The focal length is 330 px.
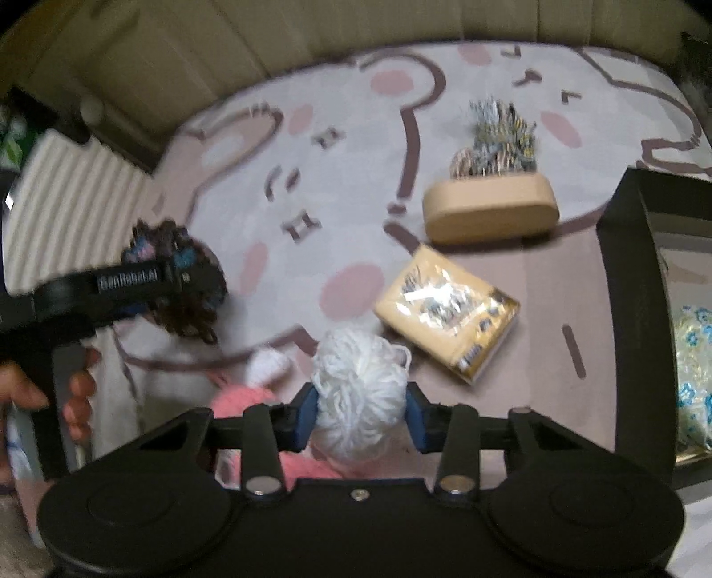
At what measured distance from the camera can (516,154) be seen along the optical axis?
0.643 feet

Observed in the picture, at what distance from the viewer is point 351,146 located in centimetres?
27.7

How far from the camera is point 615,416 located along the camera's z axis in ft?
0.510

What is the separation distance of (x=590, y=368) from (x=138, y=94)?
638mm

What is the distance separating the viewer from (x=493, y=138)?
0.204 m

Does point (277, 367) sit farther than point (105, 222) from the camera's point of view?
No

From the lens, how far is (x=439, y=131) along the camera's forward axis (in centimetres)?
25.3

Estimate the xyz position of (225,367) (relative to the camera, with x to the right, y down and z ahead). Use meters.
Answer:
(-0.114, 0.049, 0.254)

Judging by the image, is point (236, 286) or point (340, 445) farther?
point (236, 286)

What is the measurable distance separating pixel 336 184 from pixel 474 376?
7.54 inches

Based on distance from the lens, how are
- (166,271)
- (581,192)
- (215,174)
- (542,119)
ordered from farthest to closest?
(215,174) → (542,119) → (581,192) → (166,271)

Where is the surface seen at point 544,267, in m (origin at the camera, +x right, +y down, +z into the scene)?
(0.123, -0.027, 0.199)

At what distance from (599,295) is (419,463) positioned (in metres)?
0.163

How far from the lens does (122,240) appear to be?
1.245 ft

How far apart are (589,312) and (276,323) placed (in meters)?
0.227

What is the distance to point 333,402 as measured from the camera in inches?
4.85

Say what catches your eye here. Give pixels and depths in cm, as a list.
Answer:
- black bin wall [631,311]: 14.7 cm
- tan oval box [489,208]: 18.1 cm

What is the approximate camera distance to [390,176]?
25.4 centimetres
